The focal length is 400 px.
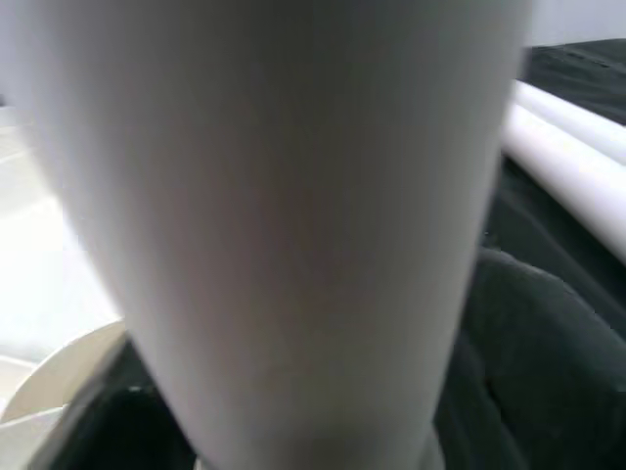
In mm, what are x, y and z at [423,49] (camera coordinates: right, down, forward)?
(13, -21, 46)

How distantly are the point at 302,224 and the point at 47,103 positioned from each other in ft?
0.122

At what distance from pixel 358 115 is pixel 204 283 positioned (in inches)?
1.25

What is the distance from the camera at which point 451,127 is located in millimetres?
53

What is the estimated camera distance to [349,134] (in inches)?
1.89

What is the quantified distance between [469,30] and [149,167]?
44 mm

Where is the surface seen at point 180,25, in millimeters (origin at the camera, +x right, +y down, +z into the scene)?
(-15, -23, 45)

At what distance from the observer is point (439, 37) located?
0.046 meters

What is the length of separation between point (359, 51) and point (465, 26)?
14 millimetres

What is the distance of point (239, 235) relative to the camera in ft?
0.178

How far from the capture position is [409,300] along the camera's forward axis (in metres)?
0.060

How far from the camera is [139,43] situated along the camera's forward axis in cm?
4.6

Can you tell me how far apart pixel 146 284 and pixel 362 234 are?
0.034 metres

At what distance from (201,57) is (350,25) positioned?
0.057 feet

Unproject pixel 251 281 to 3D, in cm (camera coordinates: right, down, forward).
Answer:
(-0.9, 0.7, 5.7)

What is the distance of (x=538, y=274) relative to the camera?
0.067m

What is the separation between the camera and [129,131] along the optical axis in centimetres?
5.1

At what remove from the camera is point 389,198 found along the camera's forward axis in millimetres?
53
